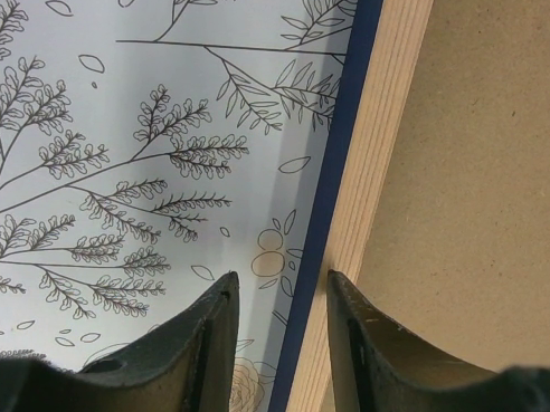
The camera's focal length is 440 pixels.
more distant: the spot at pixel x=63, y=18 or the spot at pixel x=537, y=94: The spot at pixel x=537, y=94.
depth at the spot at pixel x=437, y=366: 71 mm.
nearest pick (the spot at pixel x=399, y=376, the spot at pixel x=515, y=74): The spot at pixel x=399, y=376.
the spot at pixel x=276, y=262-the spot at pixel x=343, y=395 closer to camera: The spot at pixel x=343, y=395.
